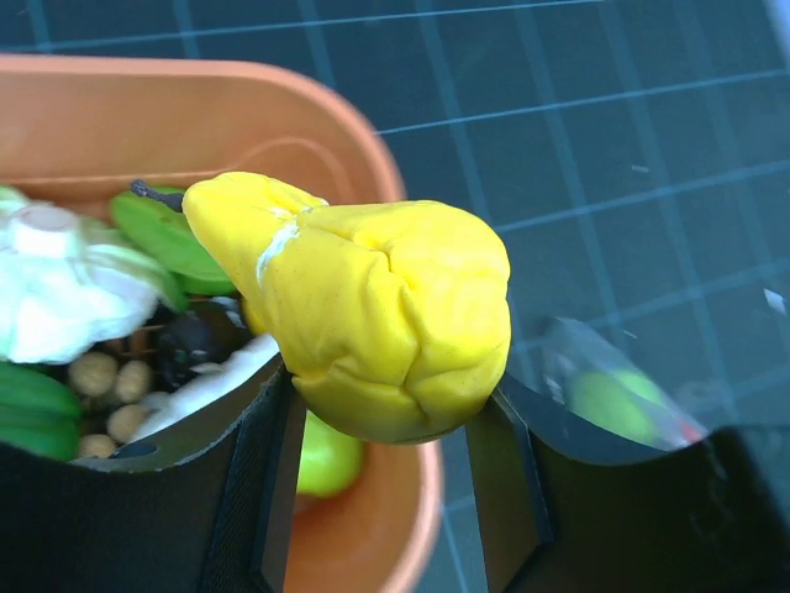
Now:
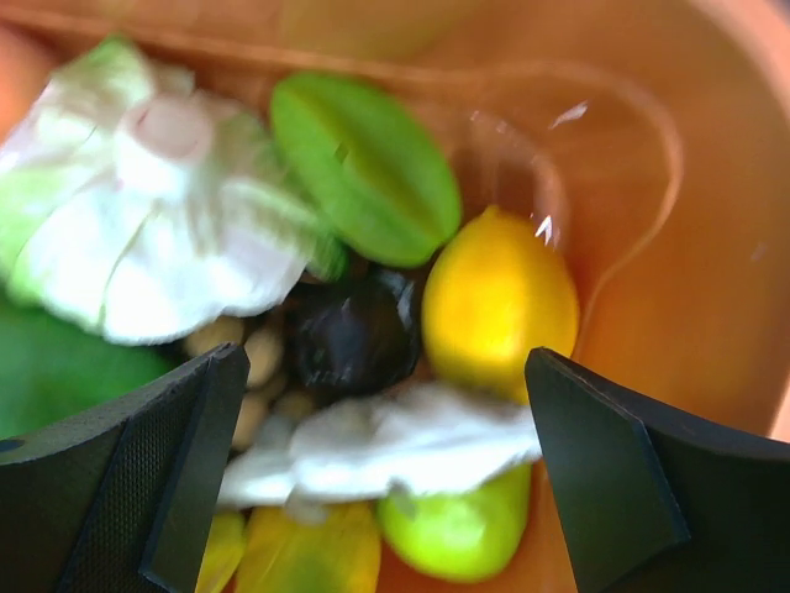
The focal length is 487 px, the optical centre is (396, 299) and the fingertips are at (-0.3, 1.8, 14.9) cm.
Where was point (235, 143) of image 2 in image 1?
[93, 228]
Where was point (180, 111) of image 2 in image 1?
[52, 210]
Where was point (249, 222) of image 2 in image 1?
[112, 267]
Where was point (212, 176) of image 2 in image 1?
[81, 241]
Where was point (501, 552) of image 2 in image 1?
[350, 465]
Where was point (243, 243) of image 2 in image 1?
[110, 279]
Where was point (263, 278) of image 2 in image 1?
[129, 299]
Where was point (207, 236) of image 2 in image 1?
[84, 275]
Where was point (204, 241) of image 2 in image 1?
[82, 278]
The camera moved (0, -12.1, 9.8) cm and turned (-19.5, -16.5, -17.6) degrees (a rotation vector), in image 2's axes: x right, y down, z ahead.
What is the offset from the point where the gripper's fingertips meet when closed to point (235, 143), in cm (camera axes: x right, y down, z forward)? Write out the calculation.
In image 1: (93, 228)
Lens distortion: small
Without the rotation = (93, 228) rotated by (19.5, 16.5, 17.6) degrees = (294, -8)
Shift in y = -8 - 143 = -151 px
Pixels from centre = -8 - 299 = -307 px
Depth = (focal length · move down - pixels from centre · move ahead) / shift = (487 · (-12.1) - (-307) · 9.8) / (-151) = (-5892.7 - (-3008.6)) / (-151) = -2884.1 / (-151) = 19.1 cm
Right of the camera = (x - centre x) · depth / focal length = (235 - 396) · 19.1 / 487 = -6.3 cm
Down from the camera = (y - centre y) · depth / focal length = (143 - 299) · 19.1 / 487 = -6.1 cm
From the fingertips = (right, down, depth) - fingertips = (-6.3, -6.1, 19.1) - (-0.3, 1.8, 14.9) = (-6.0, -7.9, 4.2) cm
Between the fingers? no
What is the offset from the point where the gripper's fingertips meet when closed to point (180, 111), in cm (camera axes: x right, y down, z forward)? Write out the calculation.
In image 1: (52, 210)
Lens distortion: small
Without the rotation = (52, 210) rotated by (19.5, 16.5, 17.6) degrees = (261, -37)
Shift in y = -37 - 111 = -148 px
Pixels from centre = -37 - 299 = -336 px
Depth = (focal length · move down - pixels from centre · move ahead) / shift = (487 · (-12.1) - (-336) · 9.8) / (-148) = (-5892.7 - (-3292.8)) / (-148) = -2599.9 / (-148) = 17.6 cm
Right of the camera = (x - centre x) · depth / focal length = (180 - 396) · 17.6 / 487 = -7.8 cm
Down from the camera = (y - centre y) · depth / focal length = (111 - 299) · 17.6 / 487 = -6.8 cm
From the fingertips = (right, down, depth) - fingertips = (-7.8, -6.8, 17.6) - (-0.3, 1.8, 14.9) = (-7.5, -8.6, 2.7) cm
Between the fingers? no
